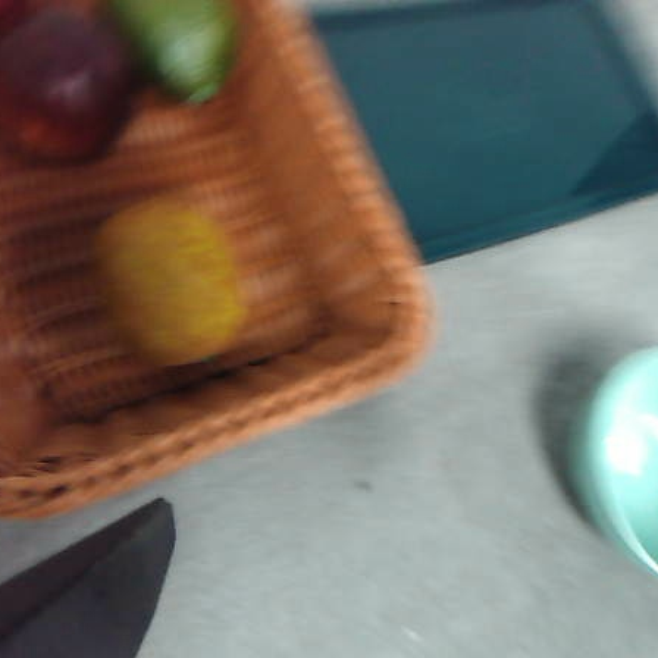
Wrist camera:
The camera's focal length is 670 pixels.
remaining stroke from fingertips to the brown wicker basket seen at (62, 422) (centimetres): 15.0
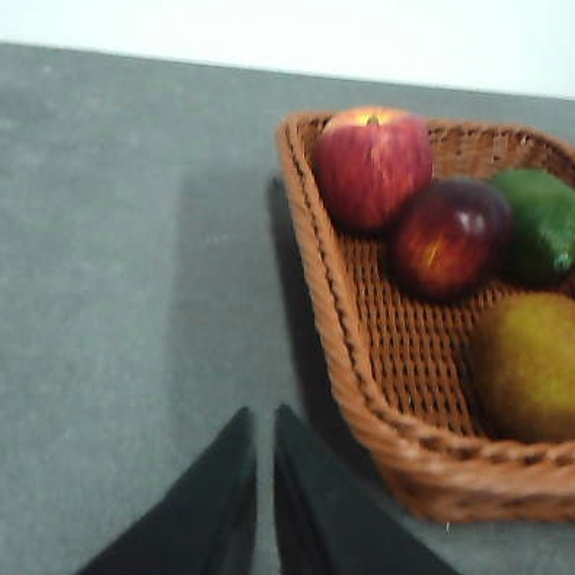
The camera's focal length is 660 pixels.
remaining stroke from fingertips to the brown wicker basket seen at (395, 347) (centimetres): 18.0
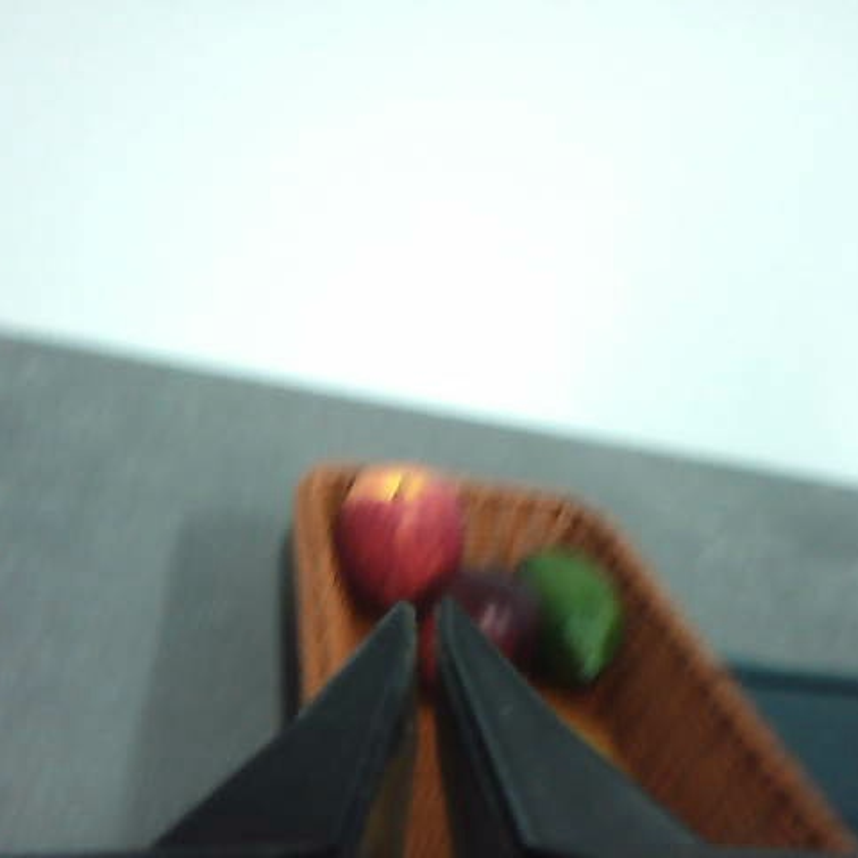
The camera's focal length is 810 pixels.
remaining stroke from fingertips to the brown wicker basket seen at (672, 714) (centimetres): 20.3
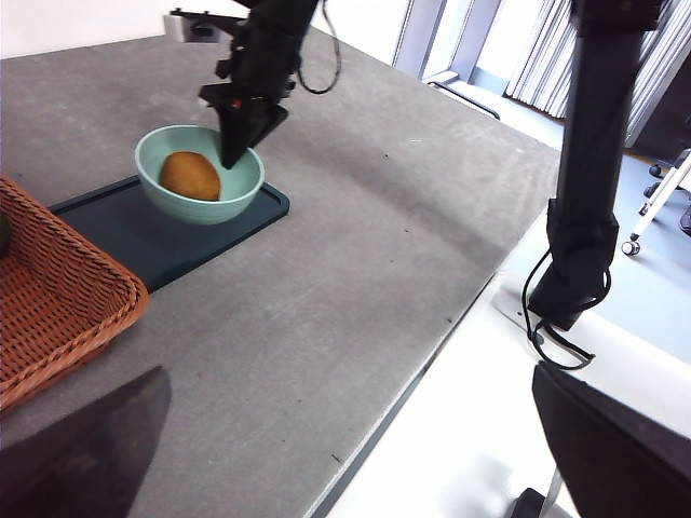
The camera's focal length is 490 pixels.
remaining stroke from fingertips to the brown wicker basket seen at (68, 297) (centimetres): 30.1
